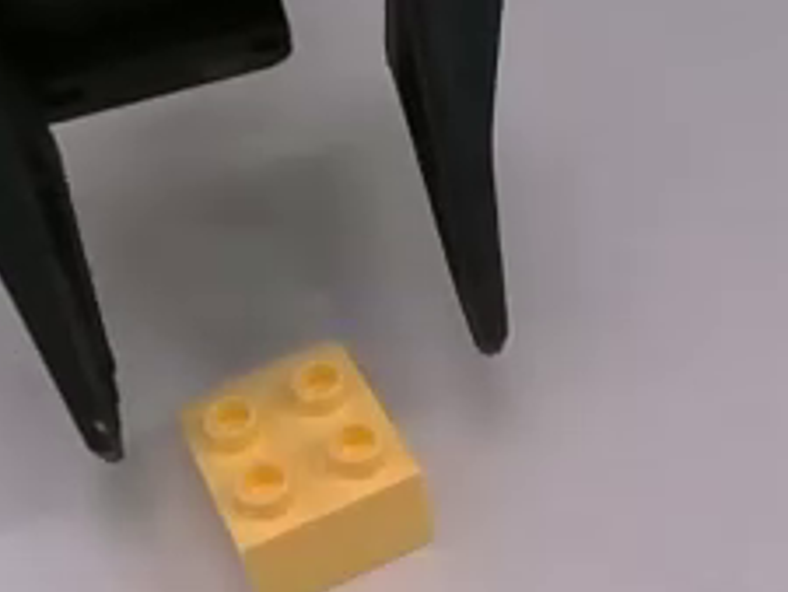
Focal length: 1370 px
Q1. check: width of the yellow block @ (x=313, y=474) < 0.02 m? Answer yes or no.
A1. no

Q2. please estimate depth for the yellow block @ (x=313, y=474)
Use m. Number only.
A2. 0.226

